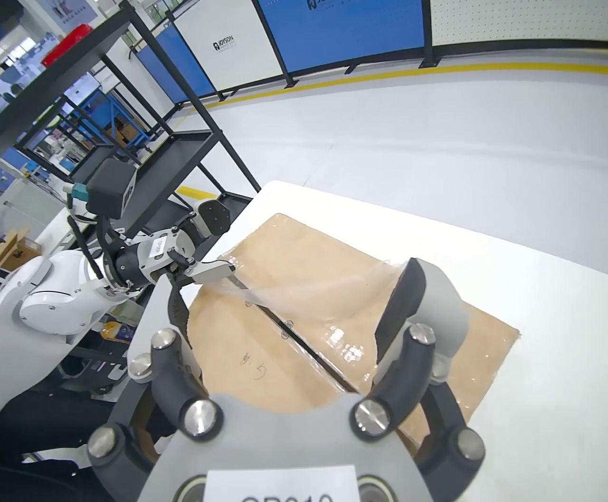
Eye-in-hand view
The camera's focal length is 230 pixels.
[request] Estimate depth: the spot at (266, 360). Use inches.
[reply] about 9 in
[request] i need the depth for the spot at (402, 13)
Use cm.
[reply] about 159 cm
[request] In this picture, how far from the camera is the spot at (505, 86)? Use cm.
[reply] about 134 cm
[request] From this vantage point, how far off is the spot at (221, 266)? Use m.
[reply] about 0.27 m
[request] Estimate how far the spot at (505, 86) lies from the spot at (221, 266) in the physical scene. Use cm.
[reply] about 207 cm
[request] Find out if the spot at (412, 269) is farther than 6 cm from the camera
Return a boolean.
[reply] true
